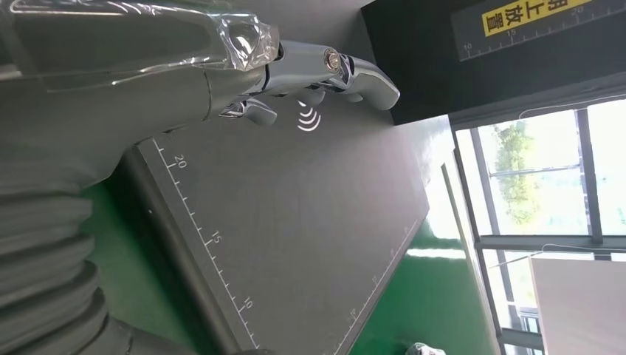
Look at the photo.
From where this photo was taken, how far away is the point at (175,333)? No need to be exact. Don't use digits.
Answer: Seventeen centimetres.
